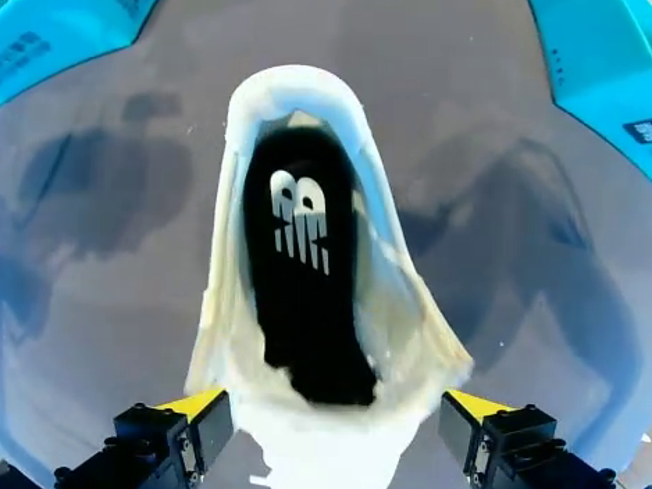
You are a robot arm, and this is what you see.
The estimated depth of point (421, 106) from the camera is 20.1 centimeters.
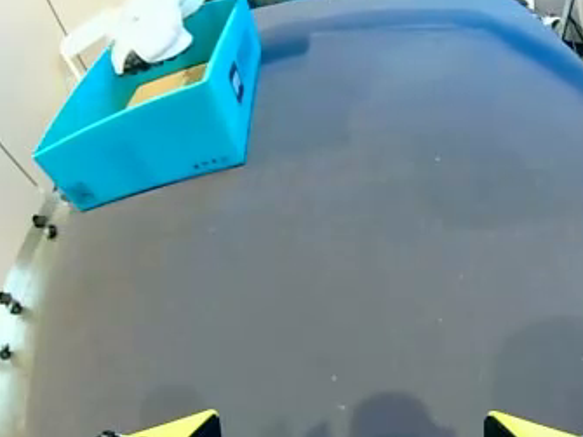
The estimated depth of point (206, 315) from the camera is 37.3 centimeters.
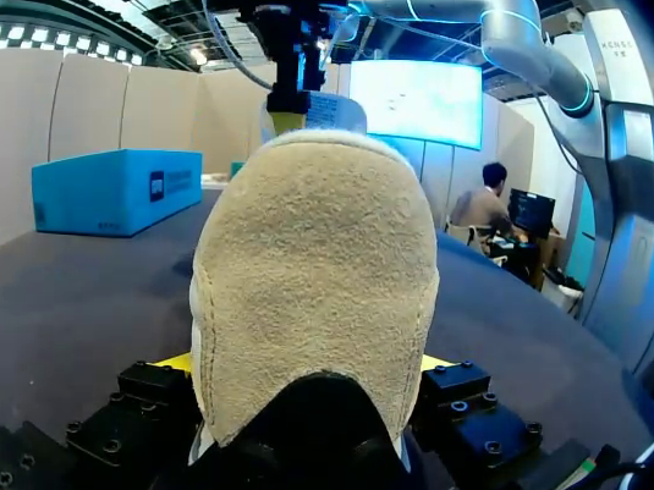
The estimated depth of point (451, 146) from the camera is 162.9 centimeters.
